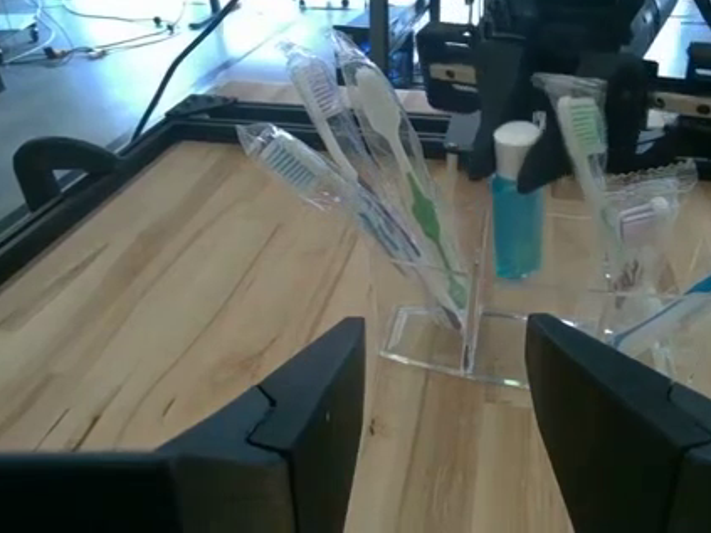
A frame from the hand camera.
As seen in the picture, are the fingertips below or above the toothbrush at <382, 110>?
Below.
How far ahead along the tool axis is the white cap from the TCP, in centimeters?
16.4 centimeters.
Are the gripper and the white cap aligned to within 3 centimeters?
No.
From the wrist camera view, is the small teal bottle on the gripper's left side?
No.
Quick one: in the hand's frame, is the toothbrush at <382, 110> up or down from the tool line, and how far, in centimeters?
2.7 centimeters up.
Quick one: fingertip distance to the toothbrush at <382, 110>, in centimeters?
14.1 centimeters.
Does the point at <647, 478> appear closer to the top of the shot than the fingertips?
No.
